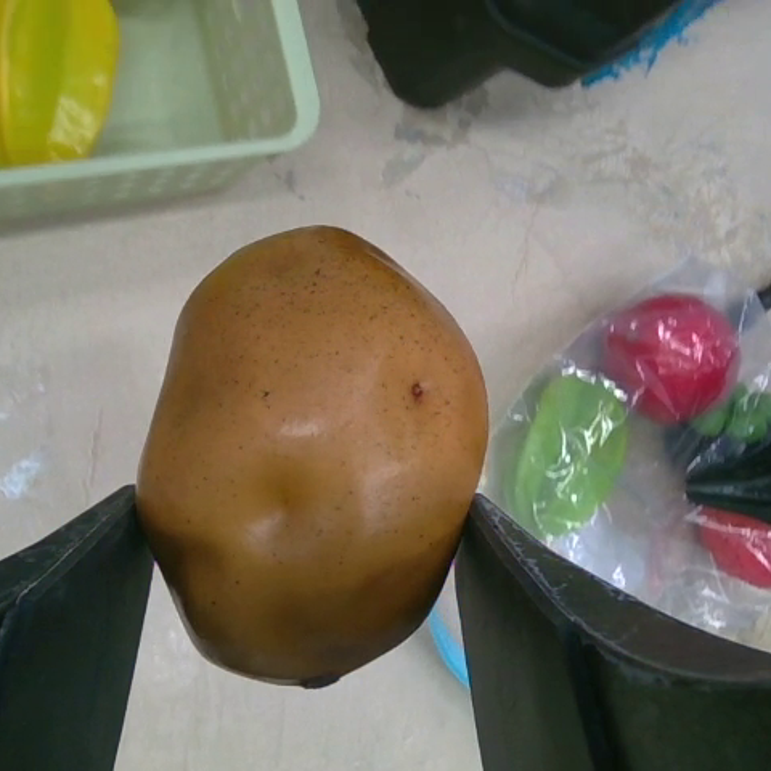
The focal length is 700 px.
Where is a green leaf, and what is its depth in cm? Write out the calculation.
Position in the image: (569, 461)
Opposite edges: (524, 441), (617, 476)
Span in pixels = sqrt((617 - 524)^2 + (476 - 441)^2) = 99 px
Physical span: about 5.3 cm
Distance = focal length * physical span / span in pixels = 700 * 5.3 / 99 = 37.5 cm
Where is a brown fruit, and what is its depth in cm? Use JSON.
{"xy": [314, 450], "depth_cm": 11.5}
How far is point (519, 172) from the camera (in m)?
0.413
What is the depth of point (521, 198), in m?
0.413
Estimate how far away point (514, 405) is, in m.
0.392
